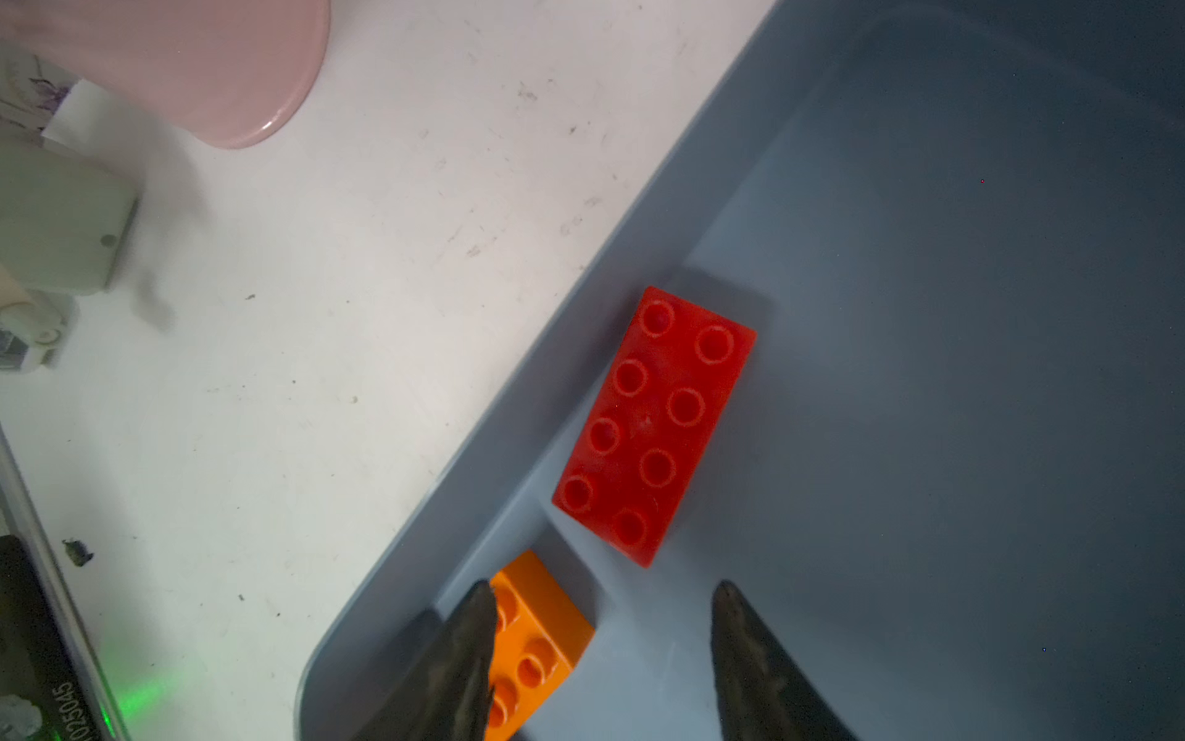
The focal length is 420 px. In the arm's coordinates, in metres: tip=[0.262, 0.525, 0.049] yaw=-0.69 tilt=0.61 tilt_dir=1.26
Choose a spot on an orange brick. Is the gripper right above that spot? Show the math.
Orange brick: pixel (545, 635)
Going straight down, the gripper lands at: (627, 553)
Error right in the picture ≈ -0.019 m
Error up in the picture ≈ -0.016 m
Picture right, in the arm's axes = (cos(yaw), sin(yaw)) = (cos(-0.69), sin(-0.69)) = (0.771, -0.637)
Picture up, in the arm's axes = (-sin(yaw), cos(yaw)) = (0.637, 0.771)
Move = error right · picture right + error up · picture up = -0.019 · (0.771, -0.637) + (-0.016) · (0.637, 0.771) = (-0.025, 0.000) m
Goal = tip + move = (0.262, 0.525) + (-0.025, 0.000) = (0.237, 0.525) m
Length of the move = √((-0.025)² + 0.000²) = 0.025 m
Lined up (within 0.02 m)? 0.025 ≥ 0.02, so no
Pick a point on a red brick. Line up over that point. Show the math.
Red brick: pixel (655, 423)
Going straight down, the gripper lands at: (627, 553)
Error right in the picture ≈ 0.011 m
Error up in the picture ≈ 0.038 m
Picture right, in the arm's axes = (cos(yaw), sin(yaw)) = (cos(-0.69), sin(-0.69)) = (0.771, -0.637)
Picture up, in the arm's axes = (-sin(yaw), cos(yaw)) = (0.637, 0.771)
Move = error right · picture right + error up · picture up = 0.011 · (0.771, -0.637) + 0.038 · (0.637, 0.771) = (0.033, 0.022) m
Goal = tip + move = (0.262, 0.525) + (0.033, 0.022) = (0.295, 0.547) m
Length of the move = √(0.033² + 0.022²) = 0.040 m
Lined up to begin with (within 0.02 m)? 0.040 ≥ 0.02, so no
